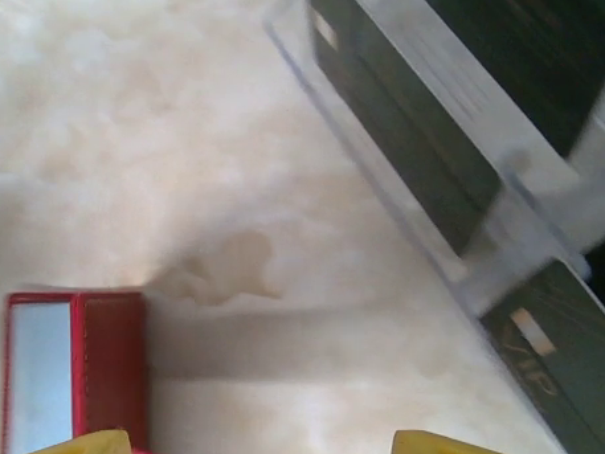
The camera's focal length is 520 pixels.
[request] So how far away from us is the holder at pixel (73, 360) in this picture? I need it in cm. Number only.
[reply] 17
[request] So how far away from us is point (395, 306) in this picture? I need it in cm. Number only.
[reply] 17
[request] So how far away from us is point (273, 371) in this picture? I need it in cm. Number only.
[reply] 18
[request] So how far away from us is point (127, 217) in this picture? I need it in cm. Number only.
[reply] 22
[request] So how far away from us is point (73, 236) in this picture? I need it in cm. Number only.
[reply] 23
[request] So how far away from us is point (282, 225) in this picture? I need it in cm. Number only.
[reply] 19
